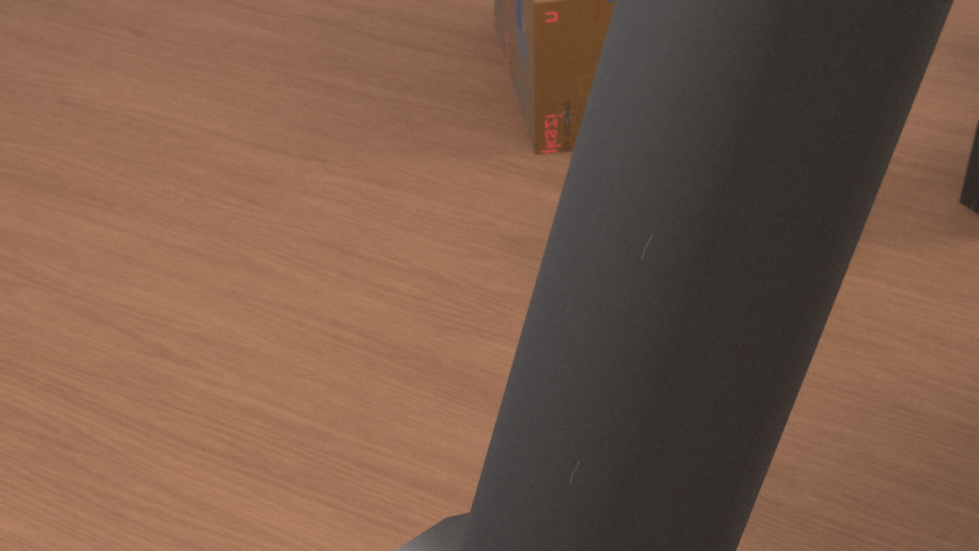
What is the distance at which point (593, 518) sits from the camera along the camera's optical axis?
0.892ft

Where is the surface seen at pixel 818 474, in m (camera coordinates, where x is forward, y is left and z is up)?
(0.583, -0.142, -0.086)

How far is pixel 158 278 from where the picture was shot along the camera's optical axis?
0.702 meters

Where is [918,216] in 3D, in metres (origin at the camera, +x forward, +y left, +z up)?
(0.726, -0.231, 0.032)

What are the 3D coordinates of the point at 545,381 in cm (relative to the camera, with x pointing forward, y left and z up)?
(27.2, -1.1, -2.1)

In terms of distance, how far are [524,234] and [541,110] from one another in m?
0.083

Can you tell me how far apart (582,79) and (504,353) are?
0.187 meters

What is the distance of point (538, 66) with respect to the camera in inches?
29.37

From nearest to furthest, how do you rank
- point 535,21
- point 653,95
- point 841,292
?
point 653,95
point 841,292
point 535,21

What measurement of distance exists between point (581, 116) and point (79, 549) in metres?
0.368

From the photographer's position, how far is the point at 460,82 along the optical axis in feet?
2.789

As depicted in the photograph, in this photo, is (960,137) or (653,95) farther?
(960,137)

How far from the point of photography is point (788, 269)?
0.248m

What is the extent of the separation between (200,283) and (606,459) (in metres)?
0.466

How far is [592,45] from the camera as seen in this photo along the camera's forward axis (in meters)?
0.743

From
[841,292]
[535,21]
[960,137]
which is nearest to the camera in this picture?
[841,292]

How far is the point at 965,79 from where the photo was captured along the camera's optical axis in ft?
2.746

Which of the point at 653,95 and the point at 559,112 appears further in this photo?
the point at 559,112

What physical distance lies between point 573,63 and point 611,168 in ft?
1.662

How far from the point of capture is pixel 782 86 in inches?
9.10

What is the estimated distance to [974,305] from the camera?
26.28 inches

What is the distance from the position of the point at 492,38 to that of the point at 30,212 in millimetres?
318
